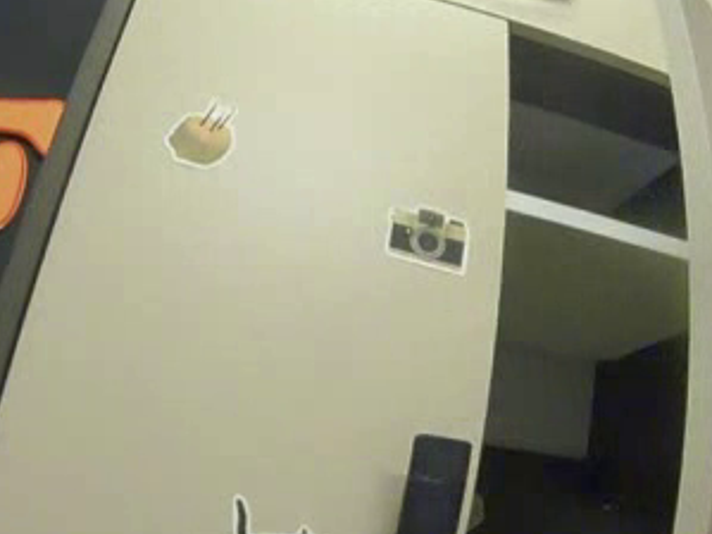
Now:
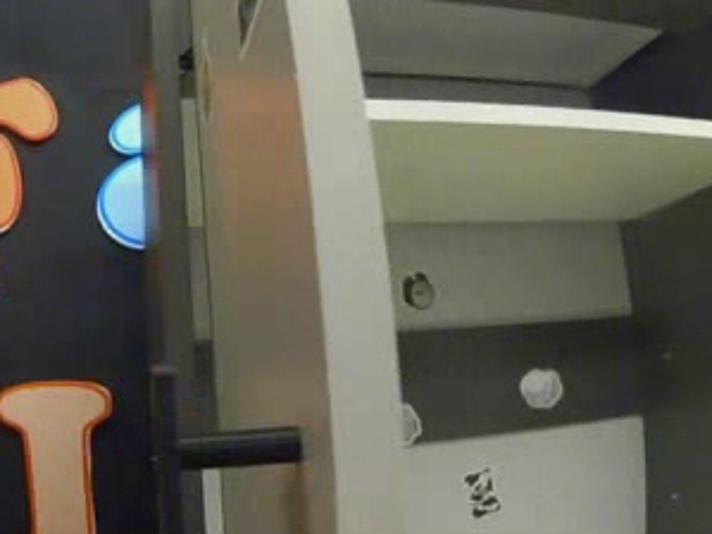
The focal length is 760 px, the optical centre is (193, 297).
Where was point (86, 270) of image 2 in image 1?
hidden
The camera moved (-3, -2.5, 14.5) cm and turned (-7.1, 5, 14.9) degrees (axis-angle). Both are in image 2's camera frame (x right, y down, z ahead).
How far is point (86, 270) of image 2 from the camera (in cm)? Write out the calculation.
Same point in image 1: hidden, so can't triangulate
Depth: about 63.2 cm
